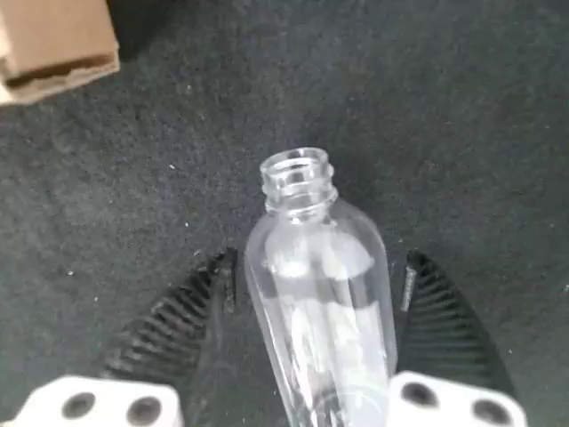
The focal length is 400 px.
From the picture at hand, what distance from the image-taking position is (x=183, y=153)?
130mm

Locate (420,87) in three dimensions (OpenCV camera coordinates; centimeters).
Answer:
(4.1, -3.5, 11.8)

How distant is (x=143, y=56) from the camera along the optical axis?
0.12 m

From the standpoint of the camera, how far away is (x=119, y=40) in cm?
11.6

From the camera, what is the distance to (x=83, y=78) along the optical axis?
100 mm

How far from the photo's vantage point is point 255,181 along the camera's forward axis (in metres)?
0.13

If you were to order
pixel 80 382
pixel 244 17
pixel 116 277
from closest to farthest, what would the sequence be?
pixel 80 382, pixel 244 17, pixel 116 277

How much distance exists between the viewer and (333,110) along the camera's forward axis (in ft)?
0.40

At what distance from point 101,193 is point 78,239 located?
22mm

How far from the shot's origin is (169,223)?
142 millimetres

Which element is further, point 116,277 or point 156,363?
point 116,277

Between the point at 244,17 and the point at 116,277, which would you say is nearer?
the point at 244,17

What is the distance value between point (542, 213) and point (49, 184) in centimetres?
16.5

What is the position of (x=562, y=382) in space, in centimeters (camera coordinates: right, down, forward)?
(11.9, 7.3, 16.9)

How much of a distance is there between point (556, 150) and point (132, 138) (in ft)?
0.43

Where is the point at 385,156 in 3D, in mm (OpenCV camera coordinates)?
(33, -16, 128)

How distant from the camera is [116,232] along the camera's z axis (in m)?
0.14

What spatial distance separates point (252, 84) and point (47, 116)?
0.213 ft

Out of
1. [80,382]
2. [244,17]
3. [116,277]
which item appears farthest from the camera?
[116,277]

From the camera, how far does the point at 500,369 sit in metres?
0.08

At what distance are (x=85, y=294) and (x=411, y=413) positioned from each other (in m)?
0.13

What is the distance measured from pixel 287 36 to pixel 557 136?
3.42 inches
